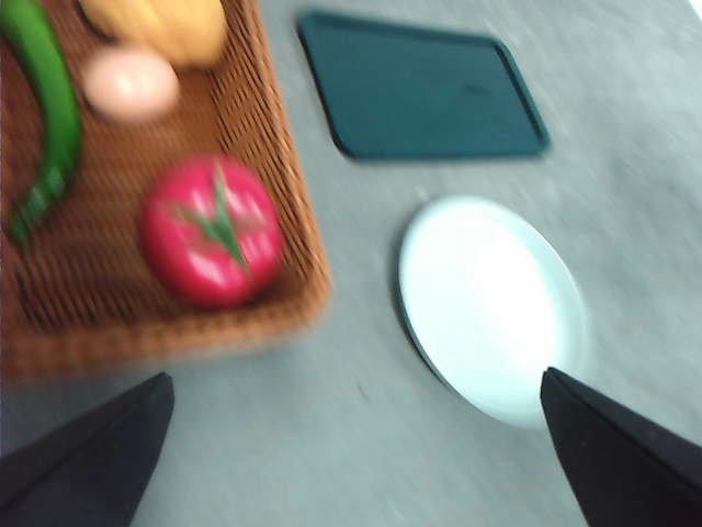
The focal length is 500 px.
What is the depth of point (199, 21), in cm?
34.7
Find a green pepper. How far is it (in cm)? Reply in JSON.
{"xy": [49, 122], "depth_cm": 29.9}
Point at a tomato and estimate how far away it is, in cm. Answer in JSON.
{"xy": [210, 227], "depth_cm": 27.5}
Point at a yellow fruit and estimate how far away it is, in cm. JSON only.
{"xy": [159, 25], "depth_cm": 33.3}
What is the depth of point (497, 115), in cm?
54.2
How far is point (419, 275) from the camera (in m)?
0.410
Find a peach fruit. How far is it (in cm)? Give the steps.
Position in the image: (131, 82)
Opposite edges: (130, 45), (130, 124)
Span in the image = 124 - 45 = 79 px
Real span: about 5.0 cm
Distance = focal length * real span / span in the image = 500 * 5.0 / 79 = 31.6 cm
